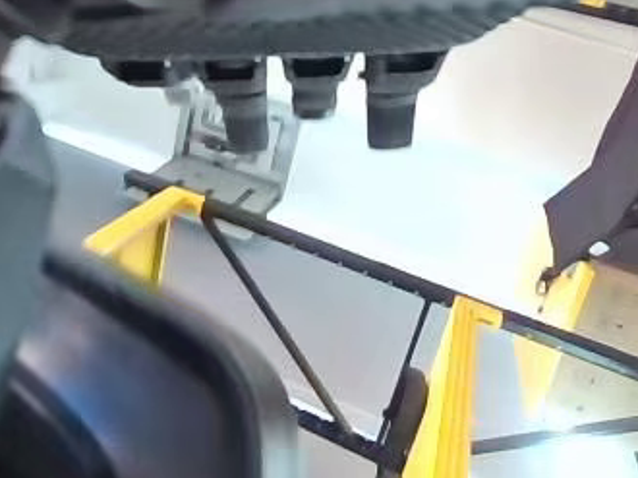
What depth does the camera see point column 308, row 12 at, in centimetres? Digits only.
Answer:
6.8
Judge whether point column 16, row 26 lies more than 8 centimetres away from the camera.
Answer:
No.
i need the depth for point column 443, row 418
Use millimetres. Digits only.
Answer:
928
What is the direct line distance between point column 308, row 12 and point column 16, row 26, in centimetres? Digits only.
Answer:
3.4
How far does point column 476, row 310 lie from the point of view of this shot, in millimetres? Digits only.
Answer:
1243
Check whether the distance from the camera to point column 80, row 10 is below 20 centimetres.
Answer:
Yes.
